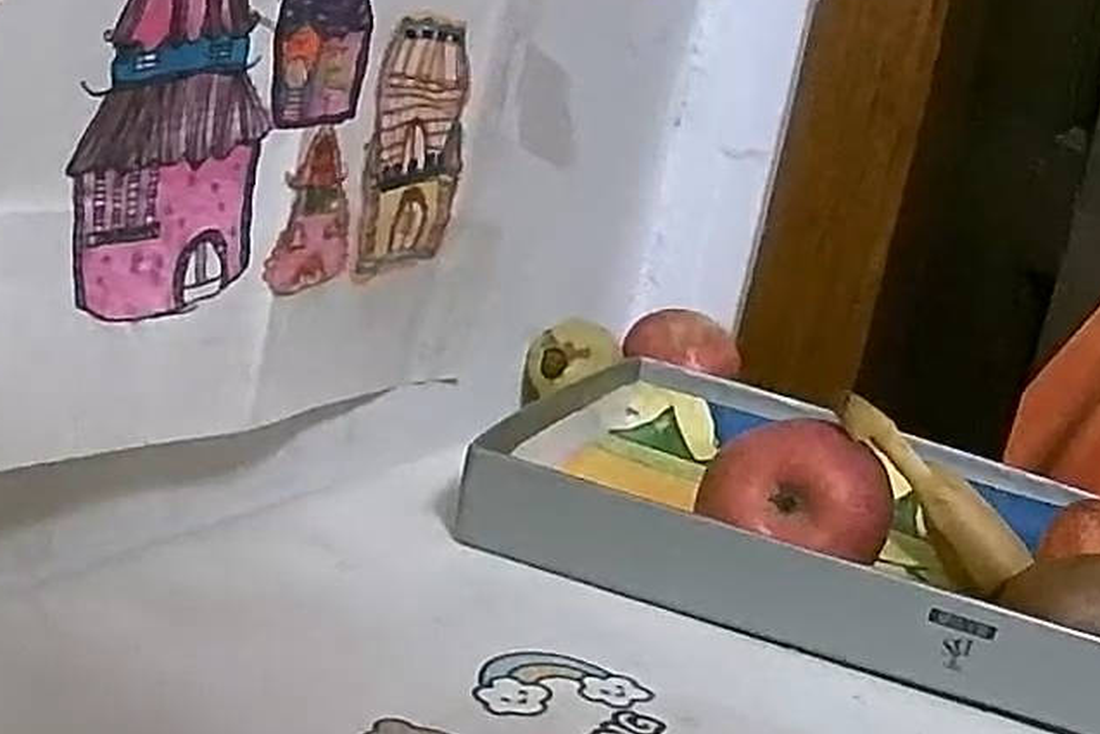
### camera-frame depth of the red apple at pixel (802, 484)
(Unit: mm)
436 millimeters.

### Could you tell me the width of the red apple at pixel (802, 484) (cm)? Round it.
5 centimeters.

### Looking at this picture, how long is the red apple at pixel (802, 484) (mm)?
65 millimeters.

